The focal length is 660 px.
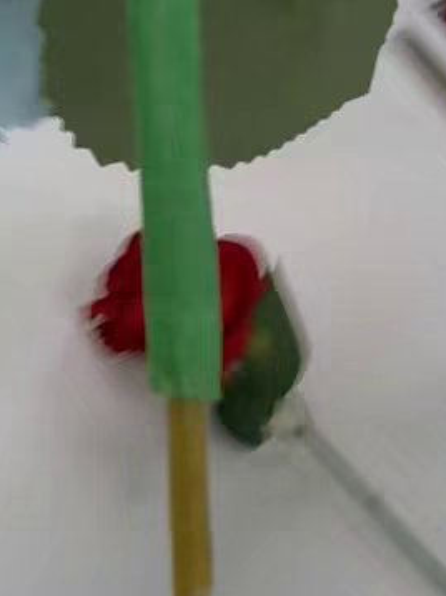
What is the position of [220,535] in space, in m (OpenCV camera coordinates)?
(-0.001, 0.123, 0.334)

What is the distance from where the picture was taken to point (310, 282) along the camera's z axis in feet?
1.51

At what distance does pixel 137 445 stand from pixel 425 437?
0.22m

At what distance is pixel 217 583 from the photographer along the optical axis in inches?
12.62

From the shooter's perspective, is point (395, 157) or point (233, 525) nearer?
point (233, 525)

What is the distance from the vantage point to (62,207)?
0.38 metres

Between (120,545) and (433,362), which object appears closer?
(120,545)

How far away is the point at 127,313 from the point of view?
1.010ft

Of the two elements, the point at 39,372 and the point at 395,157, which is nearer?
the point at 39,372

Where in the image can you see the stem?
[180,202]

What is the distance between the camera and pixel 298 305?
445 millimetres

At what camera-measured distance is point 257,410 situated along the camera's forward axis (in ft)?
1.17

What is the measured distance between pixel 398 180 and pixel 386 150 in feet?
0.11

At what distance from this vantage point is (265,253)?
1.484 feet

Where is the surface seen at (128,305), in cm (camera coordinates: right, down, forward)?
(-4.5, 0.4, 30.8)

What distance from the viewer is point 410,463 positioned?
0.43 m

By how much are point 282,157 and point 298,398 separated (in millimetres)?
204

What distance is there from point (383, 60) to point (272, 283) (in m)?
0.44
